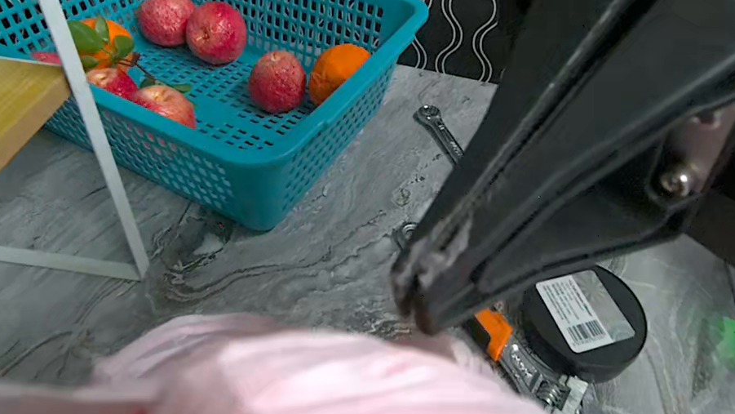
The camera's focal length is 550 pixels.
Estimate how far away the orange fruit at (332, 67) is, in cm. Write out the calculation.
Real size ≈ 6.0 cm
Edge pixels: (308, 90), (357, 46)
Apparent size = √((357 − 308)² + (90 − 46)²) = 66 px
Distance from the camera = focal length × real size ÷ apparent size = 550 × 6.0 ÷ 66 = 50.0 cm
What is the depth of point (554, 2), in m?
0.111
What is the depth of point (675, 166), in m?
0.123
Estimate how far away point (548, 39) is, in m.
0.109
